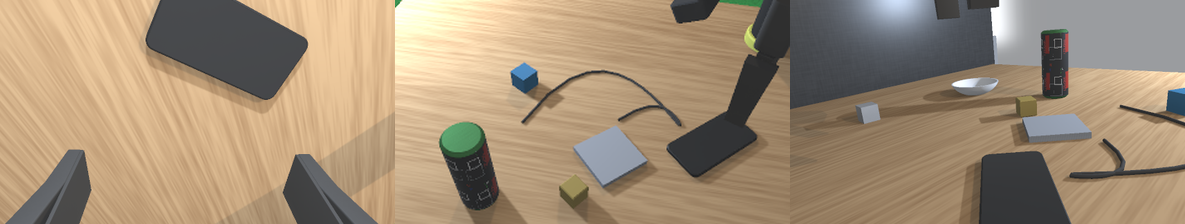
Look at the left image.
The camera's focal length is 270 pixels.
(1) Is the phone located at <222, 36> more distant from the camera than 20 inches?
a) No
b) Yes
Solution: a) No
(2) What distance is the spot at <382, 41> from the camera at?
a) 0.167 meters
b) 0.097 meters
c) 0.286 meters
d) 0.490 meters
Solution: c) 0.286 meters
